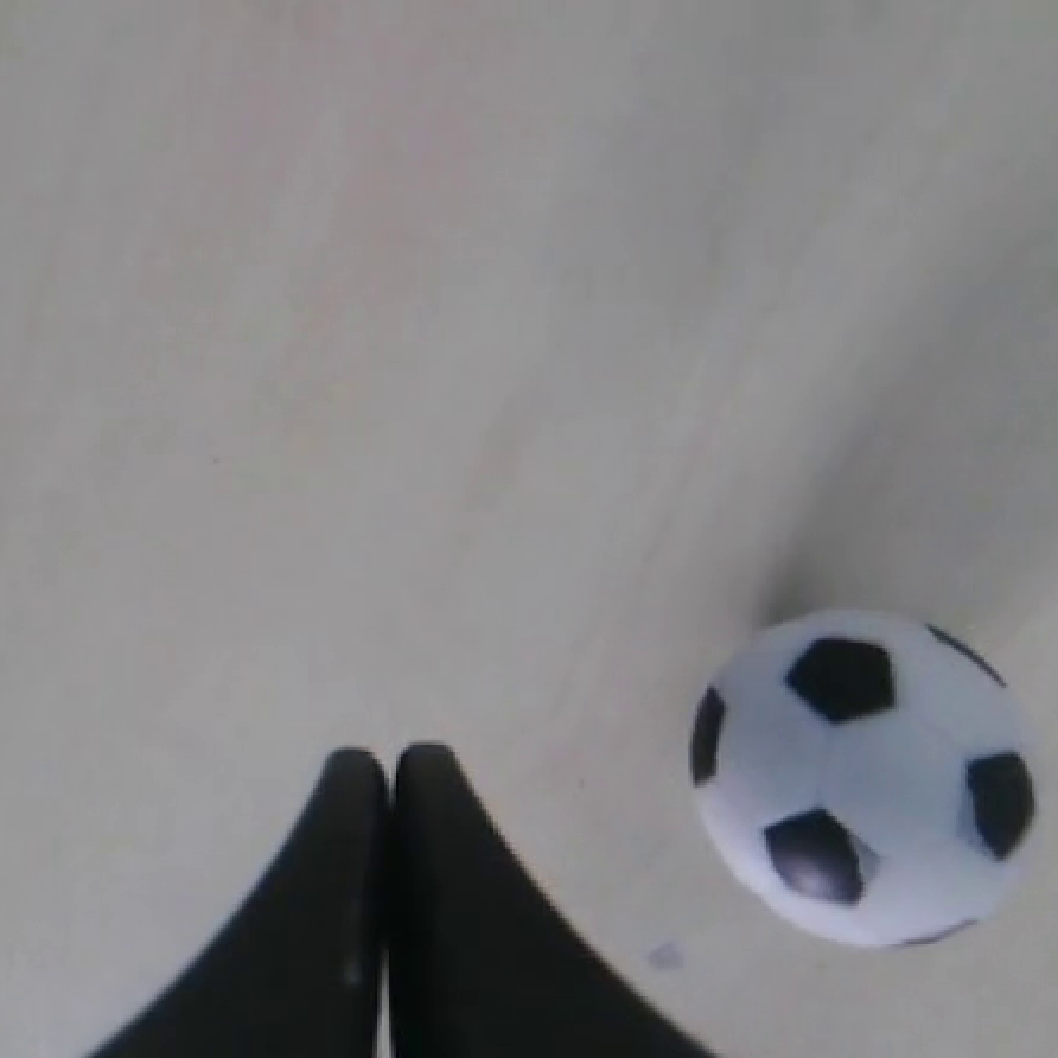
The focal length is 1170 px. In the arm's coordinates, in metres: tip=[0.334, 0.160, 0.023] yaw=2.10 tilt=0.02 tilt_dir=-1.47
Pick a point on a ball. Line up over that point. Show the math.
Ball: at (859, 741)
Going straight down, the gripper lands at: (396, 683)
Error right in the picture ≈ 0.046 m
Error up in the picture ≈ 0.011 m (measured parallel to the ground, though from here the point appears below the landing spot)
Picture right, in the arm's axes = (cos(yaw), sin(yaw)) = (cos(2.10), sin(2.10)) = (-0.505, 0.863)
Picture up, in the arm's axes = (-sin(yaw), cos(yaw)) = (-0.863, -0.505)
Move = error right * picture right + error up * picture up = 0.046 * (-0.505, 0.863) + 0.011 * (-0.863, -0.505) = (-0.033, 0.034) m
New position = tip + move = (0.334, 0.160) + (-0.033, 0.034) = (0.301, 0.194) m
Distance to move = sqrt((-0.033)^2 + 0.034^2) = 0.047 m
Lined up before the move (within 0.02 m)? 0.047 >= 0.02, so no
